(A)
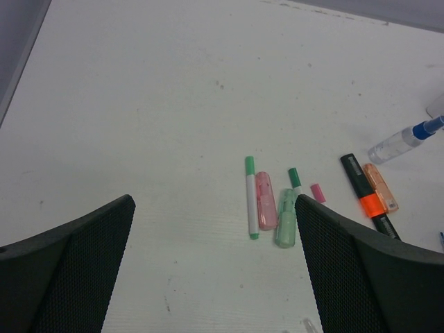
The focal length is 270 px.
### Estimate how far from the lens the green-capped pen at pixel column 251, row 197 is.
395mm

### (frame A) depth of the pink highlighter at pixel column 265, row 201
391mm

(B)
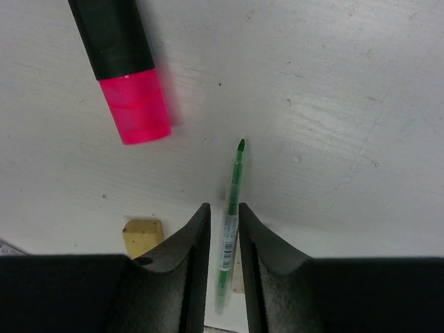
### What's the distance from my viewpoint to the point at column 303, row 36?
118mm

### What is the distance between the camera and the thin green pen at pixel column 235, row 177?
154mm

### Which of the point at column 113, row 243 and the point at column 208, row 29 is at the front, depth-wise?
The point at column 208, row 29

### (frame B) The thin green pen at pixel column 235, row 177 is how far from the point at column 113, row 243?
103mm

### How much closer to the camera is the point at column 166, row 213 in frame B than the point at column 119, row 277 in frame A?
166mm

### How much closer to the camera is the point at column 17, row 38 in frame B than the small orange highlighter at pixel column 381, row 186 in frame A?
303mm

